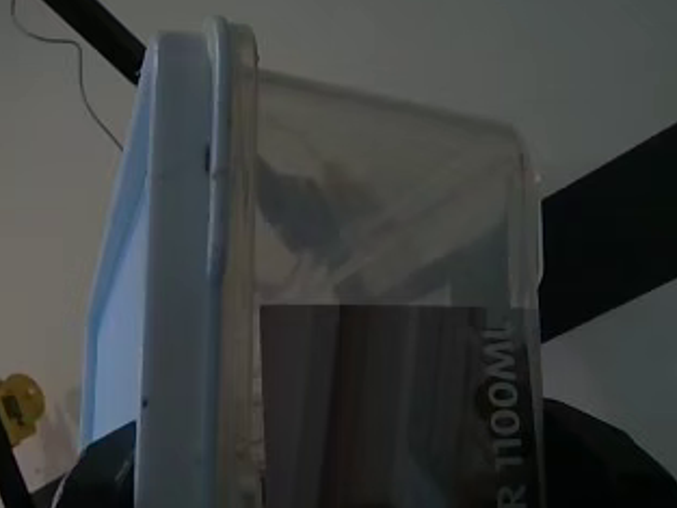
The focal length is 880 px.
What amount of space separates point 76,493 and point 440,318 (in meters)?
0.04

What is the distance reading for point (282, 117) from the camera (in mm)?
102

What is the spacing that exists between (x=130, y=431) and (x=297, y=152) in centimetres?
3.7

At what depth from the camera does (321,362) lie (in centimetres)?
9.2

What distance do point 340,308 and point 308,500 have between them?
0.82 inches

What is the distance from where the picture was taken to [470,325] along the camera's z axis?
9.6cm

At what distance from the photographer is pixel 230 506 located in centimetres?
8.2

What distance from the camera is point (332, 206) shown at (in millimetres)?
99

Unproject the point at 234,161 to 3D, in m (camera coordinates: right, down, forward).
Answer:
(-0.012, -0.010, 0.098)

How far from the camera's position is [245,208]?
9.6 centimetres

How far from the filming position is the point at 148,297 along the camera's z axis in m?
0.09

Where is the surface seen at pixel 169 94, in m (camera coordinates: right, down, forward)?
(-0.019, -0.018, 0.100)

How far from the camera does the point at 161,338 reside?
87 mm

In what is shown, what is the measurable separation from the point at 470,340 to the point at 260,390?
0.02m

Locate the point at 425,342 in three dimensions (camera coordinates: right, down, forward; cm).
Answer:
(0.9, 1.0, 9.5)

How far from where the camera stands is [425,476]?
90mm
